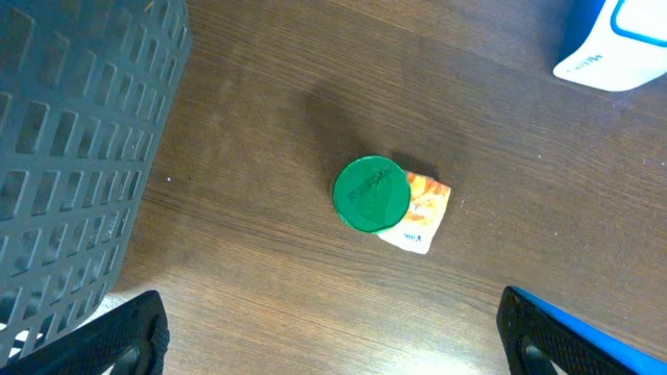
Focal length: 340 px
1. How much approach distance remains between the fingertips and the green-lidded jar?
~0.187 m
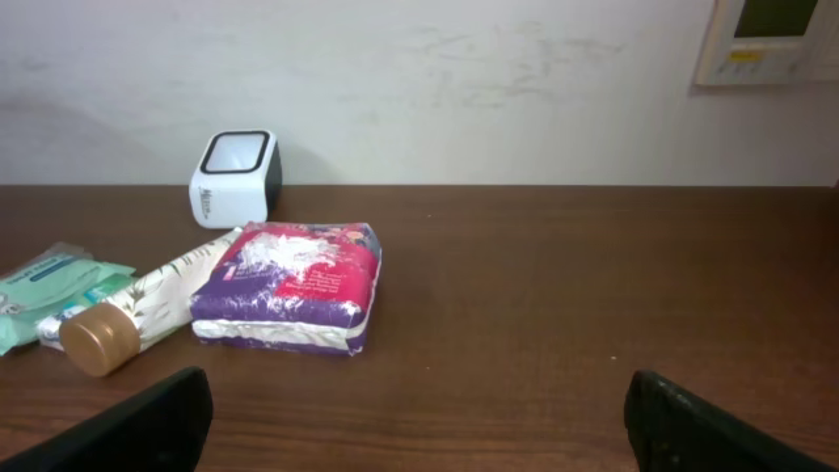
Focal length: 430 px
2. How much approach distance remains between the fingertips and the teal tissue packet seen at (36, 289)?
~0.216 m
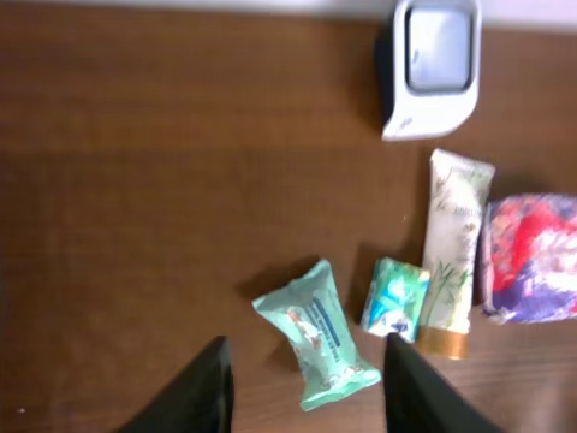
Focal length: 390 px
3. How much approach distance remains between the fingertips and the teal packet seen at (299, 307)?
~0.217 m
